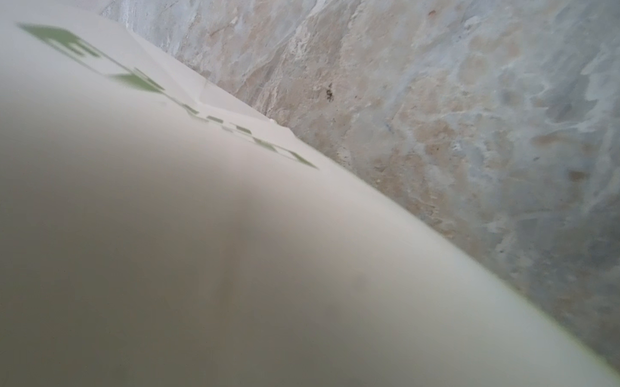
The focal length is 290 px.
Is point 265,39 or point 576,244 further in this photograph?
point 265,39

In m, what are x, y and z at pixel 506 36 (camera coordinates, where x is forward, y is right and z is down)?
(0.152, 0.091, -0.069)

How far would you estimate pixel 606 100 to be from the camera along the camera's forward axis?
0.132m

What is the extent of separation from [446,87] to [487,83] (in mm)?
17

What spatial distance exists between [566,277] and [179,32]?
0.348 meters

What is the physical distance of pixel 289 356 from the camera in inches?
3.39

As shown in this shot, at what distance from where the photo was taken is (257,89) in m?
0.225

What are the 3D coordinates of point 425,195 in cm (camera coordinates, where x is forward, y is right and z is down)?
(15.5, 5.7, 0.1)

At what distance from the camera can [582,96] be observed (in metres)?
0.135

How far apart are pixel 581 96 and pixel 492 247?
67 millimetres

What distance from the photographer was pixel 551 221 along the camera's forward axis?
0.132 meters

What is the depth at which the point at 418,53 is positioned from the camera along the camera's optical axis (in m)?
0.170

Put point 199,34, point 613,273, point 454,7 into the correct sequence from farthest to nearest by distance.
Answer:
point 199,34
point 454,7
point 613,273

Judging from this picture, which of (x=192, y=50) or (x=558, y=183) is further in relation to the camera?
(x=192, y=50)

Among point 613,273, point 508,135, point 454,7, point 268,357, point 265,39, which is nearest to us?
point 268,357

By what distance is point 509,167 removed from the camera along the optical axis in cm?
14.1

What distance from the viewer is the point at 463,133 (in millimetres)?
153

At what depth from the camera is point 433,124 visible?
15.9 cm

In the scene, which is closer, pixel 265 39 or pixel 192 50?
pixel 265 39

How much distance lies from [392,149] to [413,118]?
0.061ft

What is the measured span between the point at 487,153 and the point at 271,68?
15.2 centimetres

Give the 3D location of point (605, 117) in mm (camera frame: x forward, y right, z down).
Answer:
(131, 114, -28)

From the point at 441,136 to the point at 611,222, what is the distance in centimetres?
6.7
